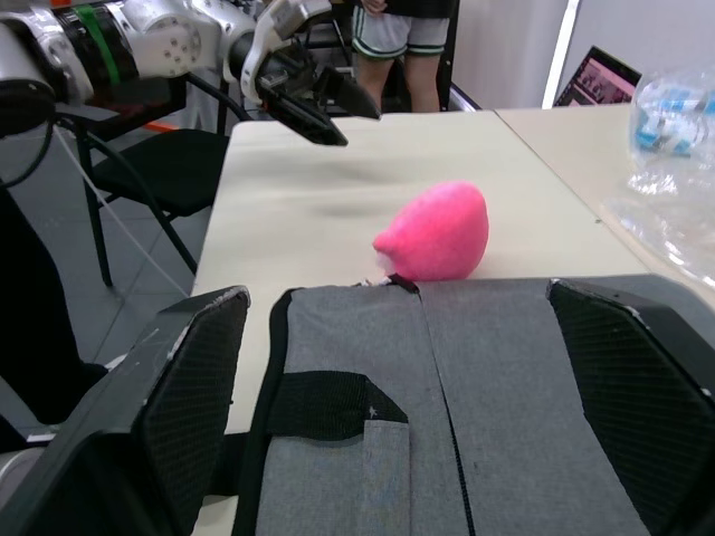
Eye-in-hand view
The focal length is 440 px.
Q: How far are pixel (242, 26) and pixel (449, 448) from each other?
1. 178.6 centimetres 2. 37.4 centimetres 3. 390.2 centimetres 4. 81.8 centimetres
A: 2
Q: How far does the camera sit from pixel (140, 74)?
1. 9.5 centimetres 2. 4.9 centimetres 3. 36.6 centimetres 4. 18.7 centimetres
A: 3
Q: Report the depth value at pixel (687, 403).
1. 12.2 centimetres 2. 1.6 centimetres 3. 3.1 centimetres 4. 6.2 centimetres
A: 4
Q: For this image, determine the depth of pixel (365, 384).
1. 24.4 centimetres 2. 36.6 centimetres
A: 1
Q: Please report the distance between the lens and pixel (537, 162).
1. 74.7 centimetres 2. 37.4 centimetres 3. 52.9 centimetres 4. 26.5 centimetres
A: 3
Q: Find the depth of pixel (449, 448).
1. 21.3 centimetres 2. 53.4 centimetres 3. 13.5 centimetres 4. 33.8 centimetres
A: 1
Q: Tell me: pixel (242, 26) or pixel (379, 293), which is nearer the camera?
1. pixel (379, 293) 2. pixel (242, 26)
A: 1
